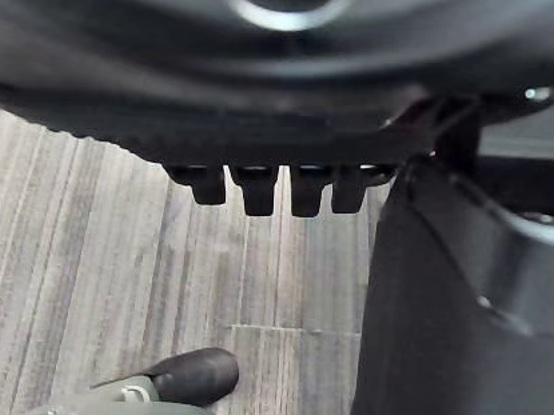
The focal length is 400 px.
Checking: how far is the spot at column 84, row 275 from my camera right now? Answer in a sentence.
Looking through the camera, the spot at column 84, row 275 is about 564 mm away.
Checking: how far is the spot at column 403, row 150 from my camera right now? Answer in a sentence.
Looking through the camera, the spot at column 403, row 150 is about 62 mm away.
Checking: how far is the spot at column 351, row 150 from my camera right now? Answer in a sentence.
Looking through the camera, the spot at column 351, row 150 is about 65 mm away.
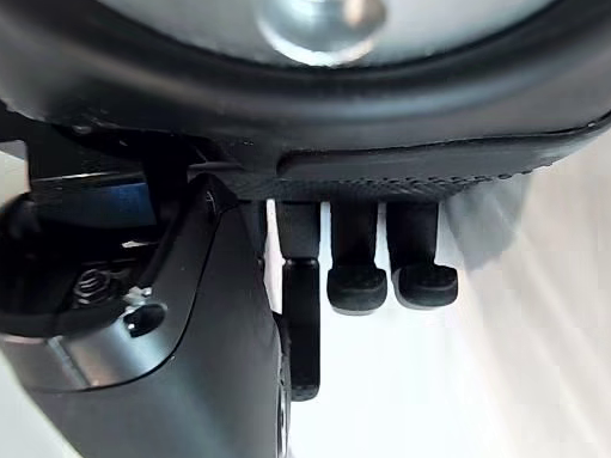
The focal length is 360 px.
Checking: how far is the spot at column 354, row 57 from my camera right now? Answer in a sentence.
Looking through the camera, the spot at column 354, row 57 is about 49 mm away.
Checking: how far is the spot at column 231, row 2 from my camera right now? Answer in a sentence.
Looking through the camera, the spot at column 231, row 2 is about 45 mm away.
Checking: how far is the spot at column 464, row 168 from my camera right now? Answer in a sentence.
Looking through the camera, the spot at column 464, row 168 is about 74 mm away.
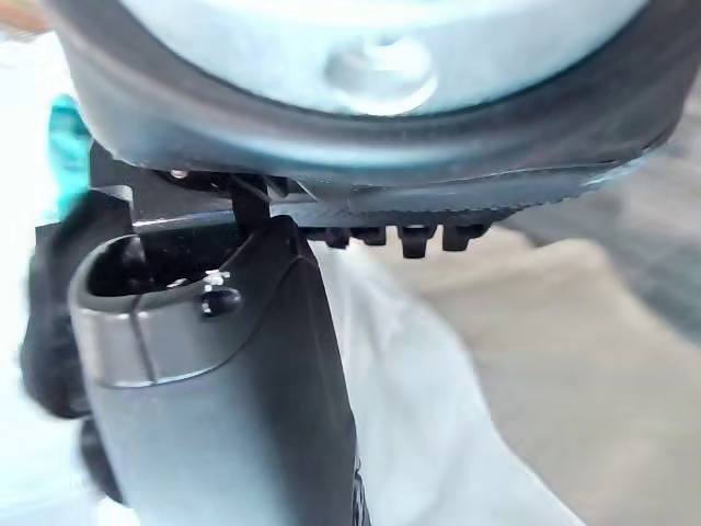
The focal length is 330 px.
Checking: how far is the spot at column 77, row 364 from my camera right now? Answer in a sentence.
Looking through the camera, the spot at column 77, row 364 is about 116 mm away.
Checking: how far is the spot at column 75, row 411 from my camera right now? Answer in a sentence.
Looking through the camera, the spot at column 75, row 411 is about 123 mm away.
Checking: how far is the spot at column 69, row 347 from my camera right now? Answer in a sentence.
Looking through the camera, the spot at column 69, row 347 is about 116 mm away.
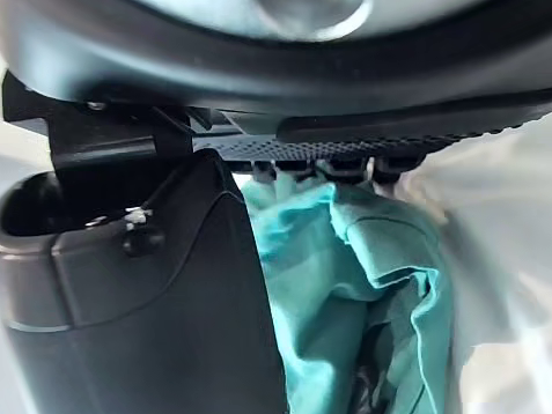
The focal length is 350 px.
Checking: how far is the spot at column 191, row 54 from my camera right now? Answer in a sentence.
Looking through the camera, the spot at column 191, row 54 is about 54 mm away.
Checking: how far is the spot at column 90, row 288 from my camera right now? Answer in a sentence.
Looking through the camera, the spot at column 90, row 288 is about 50 mm away.
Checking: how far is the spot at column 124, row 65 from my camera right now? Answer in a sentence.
Looking through the camera, the spot at column 124, row 65 is about 55 mm away.
